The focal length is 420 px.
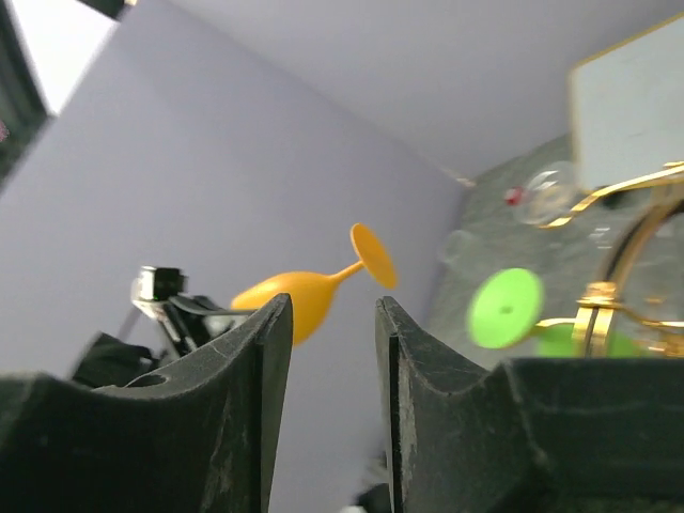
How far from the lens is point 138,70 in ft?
2.764

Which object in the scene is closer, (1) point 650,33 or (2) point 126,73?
(1) point 650,33

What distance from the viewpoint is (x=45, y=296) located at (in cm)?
72.3

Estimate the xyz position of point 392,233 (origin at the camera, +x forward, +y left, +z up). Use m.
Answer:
(1.018, -0.103, 0.048)

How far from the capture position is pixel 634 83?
58.7 cm

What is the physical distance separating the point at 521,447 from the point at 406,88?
36.79 inches

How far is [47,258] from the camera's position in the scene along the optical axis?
73.2 centimetres

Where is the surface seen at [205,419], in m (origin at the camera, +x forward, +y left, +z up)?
(0.067, 0.023, -0.027)

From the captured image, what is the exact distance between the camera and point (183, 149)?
854 millimetres

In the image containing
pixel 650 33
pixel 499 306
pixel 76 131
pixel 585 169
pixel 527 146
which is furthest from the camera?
pixel 527 146

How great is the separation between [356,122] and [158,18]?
0.478 meters

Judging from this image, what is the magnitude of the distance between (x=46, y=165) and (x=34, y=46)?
27.98 inches

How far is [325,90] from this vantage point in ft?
3.233

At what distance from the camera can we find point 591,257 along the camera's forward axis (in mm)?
649

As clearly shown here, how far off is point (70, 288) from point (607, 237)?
902 millimetres

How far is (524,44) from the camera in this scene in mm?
698

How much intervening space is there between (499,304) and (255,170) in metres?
0.673

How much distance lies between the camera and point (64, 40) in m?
1.139

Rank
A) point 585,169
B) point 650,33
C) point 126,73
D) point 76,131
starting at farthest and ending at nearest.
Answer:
point 126,73 → point 76,131 → point 585,169 → point 650,33

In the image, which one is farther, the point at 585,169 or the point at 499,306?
the point at 585,169

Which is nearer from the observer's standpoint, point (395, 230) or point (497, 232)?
point (497, 232)

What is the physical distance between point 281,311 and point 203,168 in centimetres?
80.8

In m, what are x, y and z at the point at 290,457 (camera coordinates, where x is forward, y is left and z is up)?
(0.843, 0.121, -0.412)
